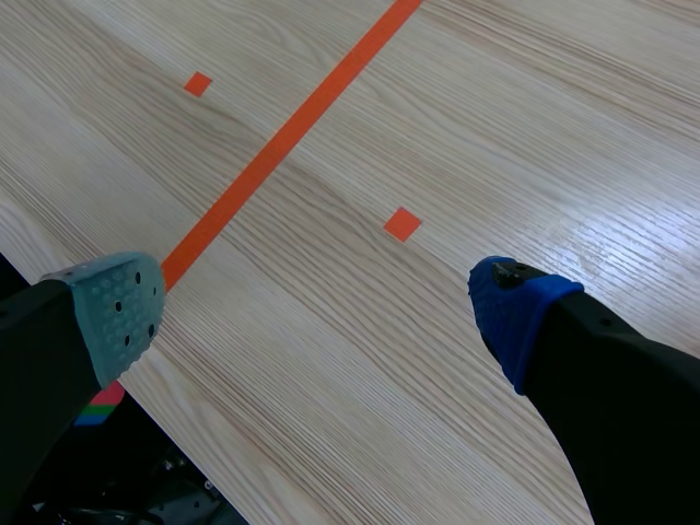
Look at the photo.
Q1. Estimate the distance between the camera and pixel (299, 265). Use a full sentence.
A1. The camera depth at pixel (299, 265) is 0.306 m.

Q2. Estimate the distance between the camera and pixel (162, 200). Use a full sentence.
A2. The camera depth at pixel (162, 200) is 0.338 m.

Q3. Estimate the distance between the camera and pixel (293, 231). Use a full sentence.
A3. The camera depth at pixel (293, 231) is 0.314 m.

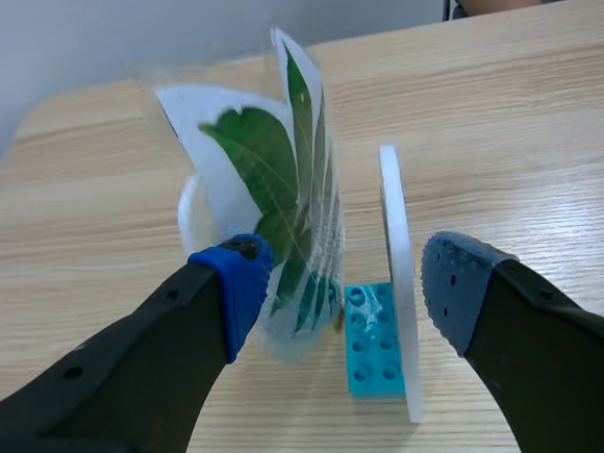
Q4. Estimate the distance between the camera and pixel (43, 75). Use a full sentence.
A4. The camera depth at pixel (43, 75) is 0.541 m.

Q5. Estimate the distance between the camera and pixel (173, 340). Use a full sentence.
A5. The camera depth at pixel (173, 340) is 0.091 m.

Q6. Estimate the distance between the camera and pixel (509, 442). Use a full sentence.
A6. The camera depth at pixel (509, 442) is 0.206 m.

